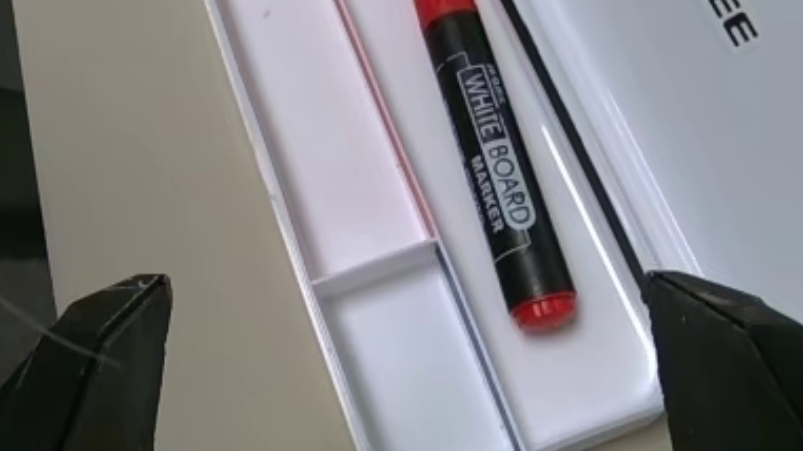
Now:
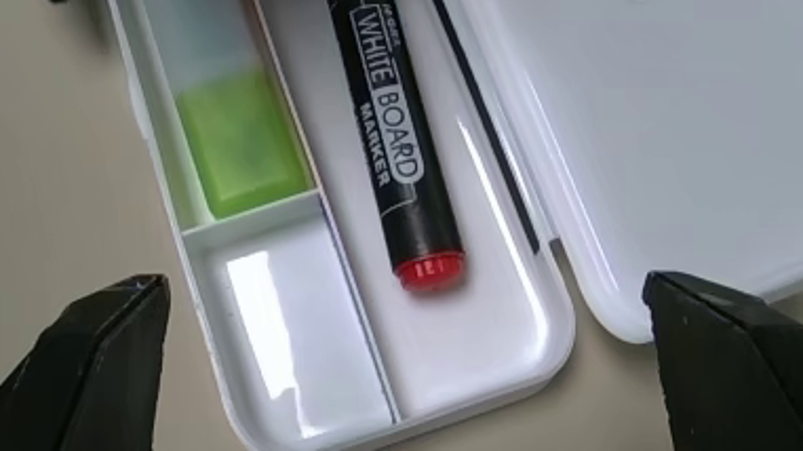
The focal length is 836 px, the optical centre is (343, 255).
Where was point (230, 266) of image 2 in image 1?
[355, 312]
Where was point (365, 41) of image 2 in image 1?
[473, 99]
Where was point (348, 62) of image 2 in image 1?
[457, 119]
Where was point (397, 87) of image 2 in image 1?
[505, 140]
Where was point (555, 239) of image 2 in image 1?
hidden
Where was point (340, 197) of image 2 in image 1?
[454, 244]
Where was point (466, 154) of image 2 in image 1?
[571, 201]
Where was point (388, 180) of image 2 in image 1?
[502, 226]
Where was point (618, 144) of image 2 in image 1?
[722, 187]
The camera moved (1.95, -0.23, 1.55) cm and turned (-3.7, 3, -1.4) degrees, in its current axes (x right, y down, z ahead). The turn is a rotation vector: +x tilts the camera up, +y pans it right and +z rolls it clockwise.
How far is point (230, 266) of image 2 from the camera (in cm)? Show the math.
In image 1: (355, 312)
Lens distortion: small
With the camera's turn undone = (355, 312) rotated by (3.7, -3, 1.4) degrees = (310, 258)
Disparity in x = 310 - 230 = 80 px
Pixels from centre = 310 - 343 = -33 px
Depth = (focal length * move right - pixels from centre * move ahead) / disparity = (836 * 1.95 - (-33) * 1.55) / 80 = (1630.2 - (-51.15)) / 80 = 1681.35 / 80 = 21.0 cm
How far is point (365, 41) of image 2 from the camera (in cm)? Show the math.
In image 1: (473, 99)
Lens distortion: small
With the camera's turn undone = (473, 99) rotated by (3.7, -3, 1.4) degrees = (434, 46)
Disparity in x = 434 - 365 = 69 px
Pixels from centre = 434 - 343 = 91 px
Depth = (focal length * move right - pixels from centre * move ahead) / disparity = (836 * 1.95 - 91 * 1.55) / 69 = (1630.2 - 141.05) / 69 = 1489.15 / 69 = 21.6 cm
